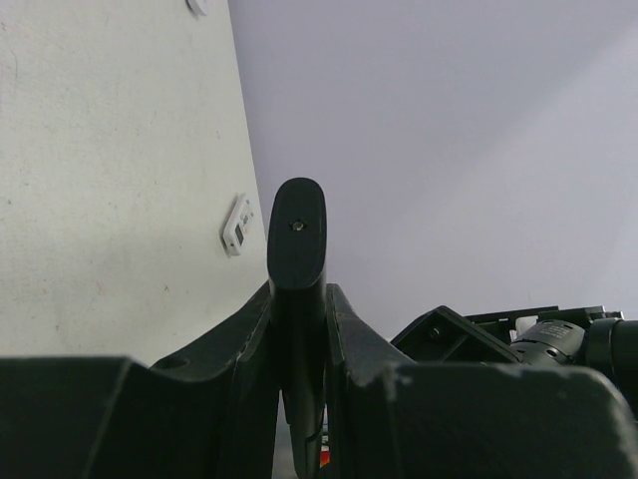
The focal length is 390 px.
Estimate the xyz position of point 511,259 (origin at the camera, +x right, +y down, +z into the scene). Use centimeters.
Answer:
(39.6, 3.2, 79.3)

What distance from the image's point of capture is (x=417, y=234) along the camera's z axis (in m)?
0.814

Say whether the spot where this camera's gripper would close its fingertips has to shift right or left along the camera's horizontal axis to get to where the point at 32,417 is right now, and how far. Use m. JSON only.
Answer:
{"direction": "left", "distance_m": 0.018}

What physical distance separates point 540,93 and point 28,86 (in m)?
0.827

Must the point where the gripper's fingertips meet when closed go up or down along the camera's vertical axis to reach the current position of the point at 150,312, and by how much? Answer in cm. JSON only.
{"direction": "down", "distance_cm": 5.0}

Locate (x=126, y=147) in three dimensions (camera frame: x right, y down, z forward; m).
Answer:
(-0.186, -0.094, 0.380)

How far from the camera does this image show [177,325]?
429 mm

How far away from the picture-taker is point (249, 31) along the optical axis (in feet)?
2.723

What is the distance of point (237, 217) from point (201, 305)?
170 mm

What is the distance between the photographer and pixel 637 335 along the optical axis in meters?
0.224

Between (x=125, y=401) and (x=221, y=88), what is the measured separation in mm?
725

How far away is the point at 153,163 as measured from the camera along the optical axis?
42.4cm

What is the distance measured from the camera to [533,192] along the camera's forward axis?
2.549ft

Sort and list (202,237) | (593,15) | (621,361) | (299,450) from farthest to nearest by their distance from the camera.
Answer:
(593,15) > (202,237) > (621,361) > (299,450)

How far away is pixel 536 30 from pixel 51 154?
853 millimetres

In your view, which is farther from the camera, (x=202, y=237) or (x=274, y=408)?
(x=202, y=237)

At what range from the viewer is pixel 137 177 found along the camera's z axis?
1.281ft

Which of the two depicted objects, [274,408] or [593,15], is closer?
[274,408]

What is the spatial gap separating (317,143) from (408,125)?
0.623 feet

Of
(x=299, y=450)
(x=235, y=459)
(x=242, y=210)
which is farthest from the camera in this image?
(x=242, y=210)

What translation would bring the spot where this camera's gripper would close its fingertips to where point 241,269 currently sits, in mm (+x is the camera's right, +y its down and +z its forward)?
(-121, 26, 507)

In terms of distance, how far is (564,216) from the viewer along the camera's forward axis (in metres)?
0.773

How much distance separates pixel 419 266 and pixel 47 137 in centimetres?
68.6

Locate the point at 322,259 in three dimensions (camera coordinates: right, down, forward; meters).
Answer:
(0.001, 0.004, 0.089)

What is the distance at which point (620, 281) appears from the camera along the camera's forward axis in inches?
30.24

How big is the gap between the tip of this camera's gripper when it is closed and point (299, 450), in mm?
75

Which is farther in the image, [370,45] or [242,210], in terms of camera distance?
[370,45]
